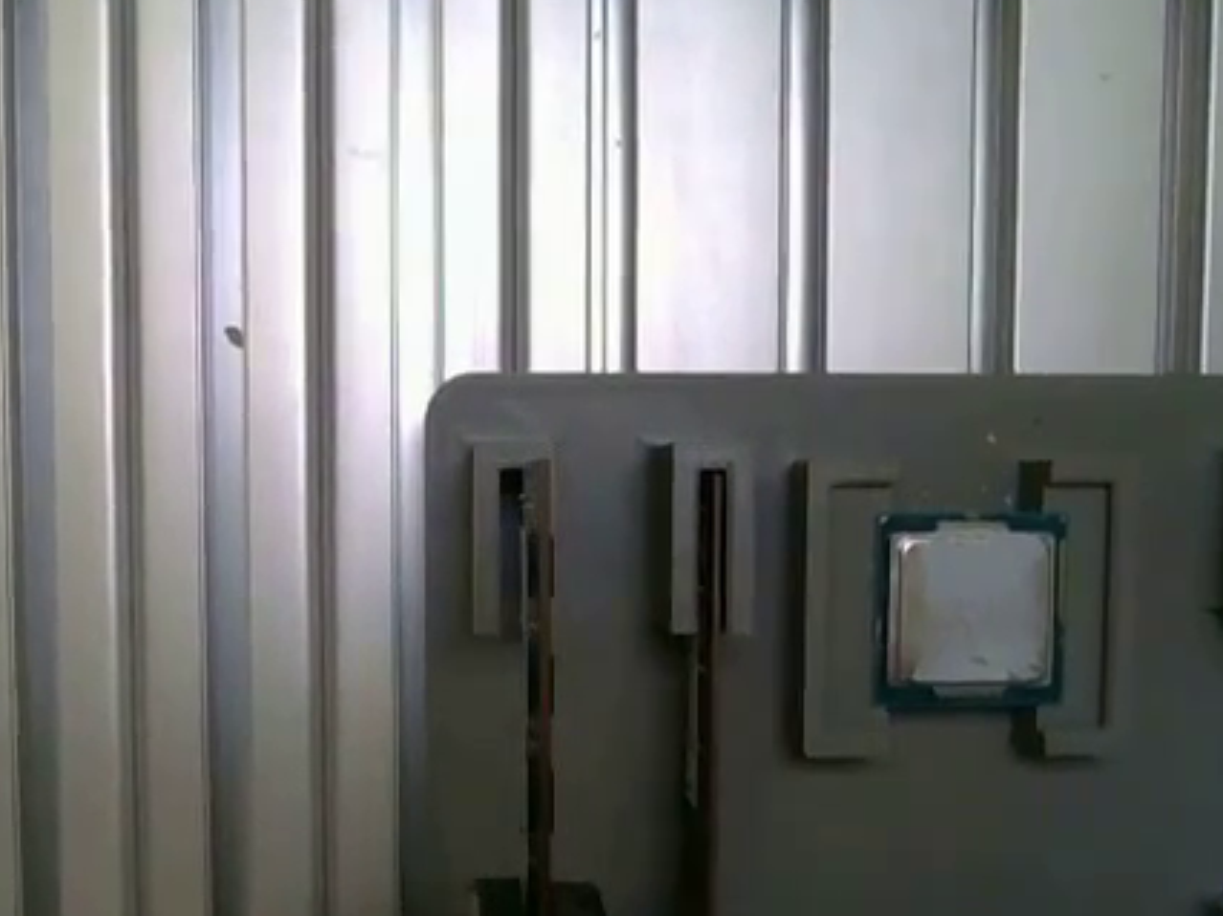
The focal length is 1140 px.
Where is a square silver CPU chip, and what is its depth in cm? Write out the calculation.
Pixel: (971, 636)
Edge pixels: (970, 518), (970, 704)
Apparent size = 704 - 518 = 186 px
Real size ≈ 3.6 cm
Depth = focal length * real size / apparent size = 1140 * 3.6 / 186 = 22.1 cm
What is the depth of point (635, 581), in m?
0.22
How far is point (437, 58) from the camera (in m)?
0.23
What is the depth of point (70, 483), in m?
0.23
